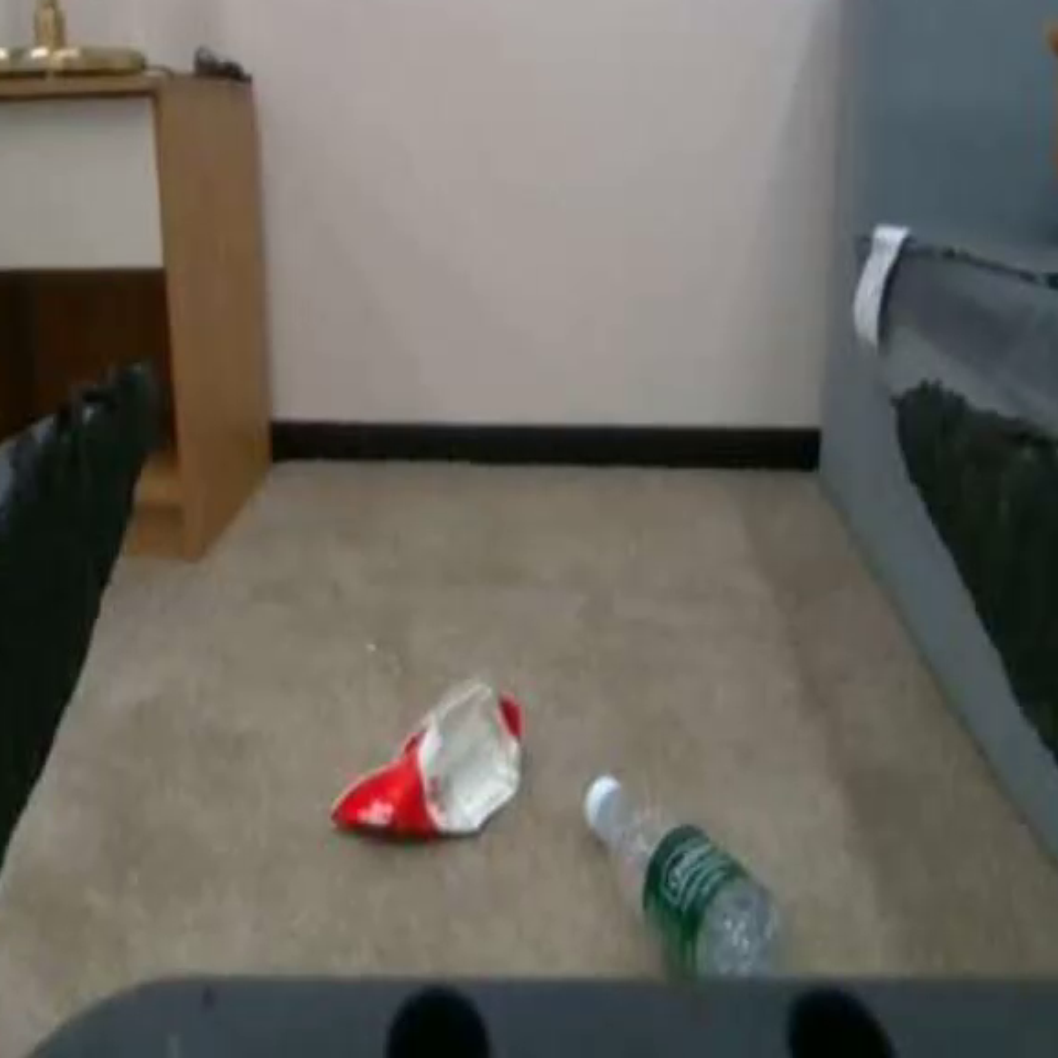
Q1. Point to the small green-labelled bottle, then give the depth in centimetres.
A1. x=690, y=885, 56.4 centimetres

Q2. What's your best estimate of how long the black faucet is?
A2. No black faucet in this image.

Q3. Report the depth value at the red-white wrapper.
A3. Approximately 69.4 centimetres.

